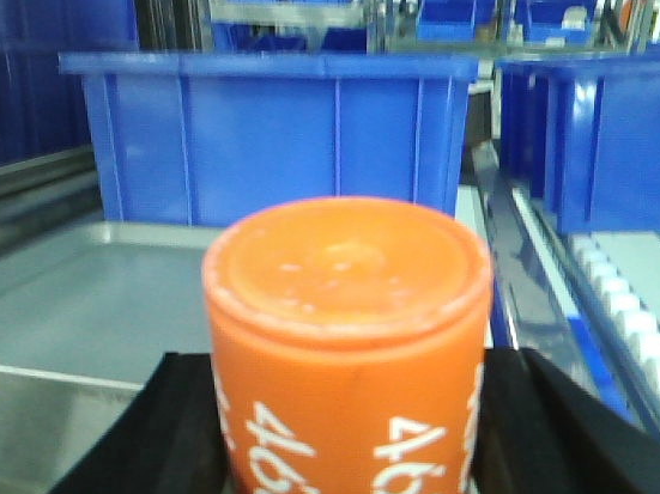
Can you tell how far point (308, 194) is from the camera? I need it in metres. A rough figure will do. Number only.

0.52

Where along the depth axis is the orange capacitor seen at (347, 355), counting from the camera? I need it in metres. A rough figure will do. Number only.

0.07

please estimate depth for point (653, 358)
I need it in metres. A rough figure will do. Number only.

0.37

depth from camera for point (606, 476)
I need it in metres. A rough figure will do. Number only.

0.07

Range to point (12, 148)? I need it in metres. A rough figure will do. Number only.

0.83

